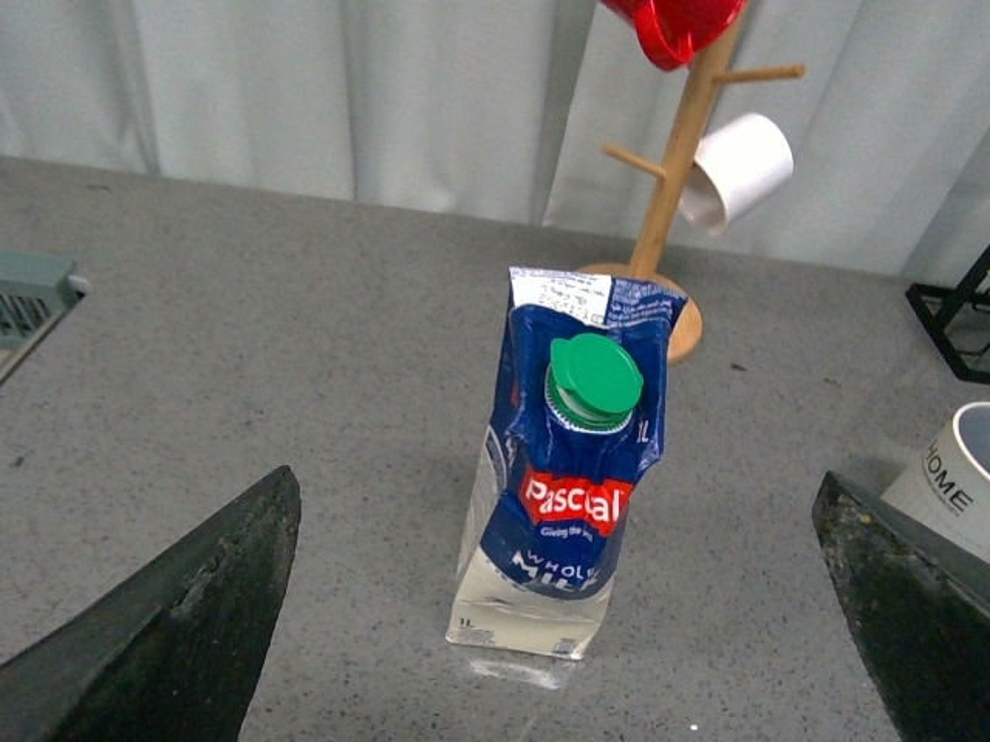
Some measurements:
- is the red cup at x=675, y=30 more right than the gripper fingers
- yes
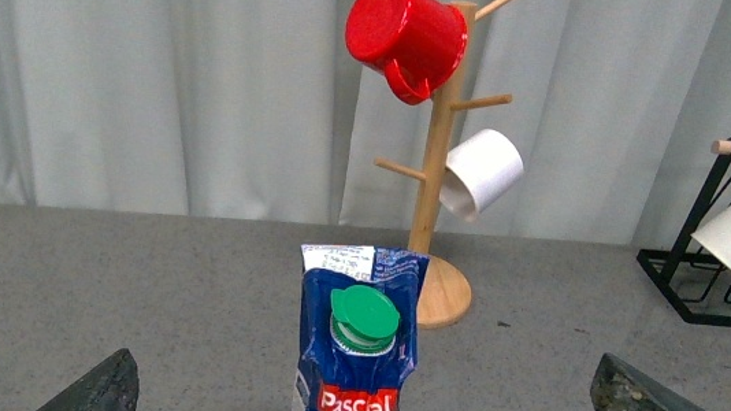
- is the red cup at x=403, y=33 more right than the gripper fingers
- yes
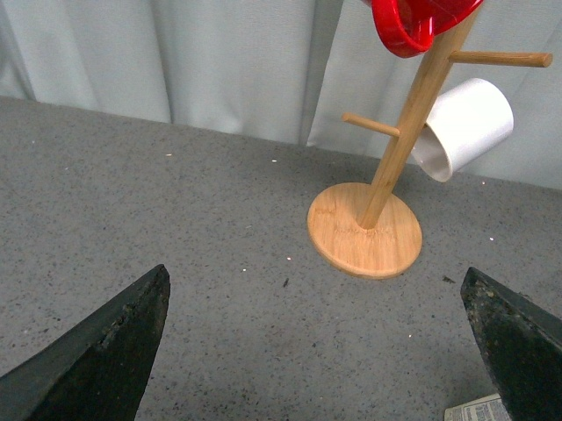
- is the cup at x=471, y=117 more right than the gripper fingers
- yes
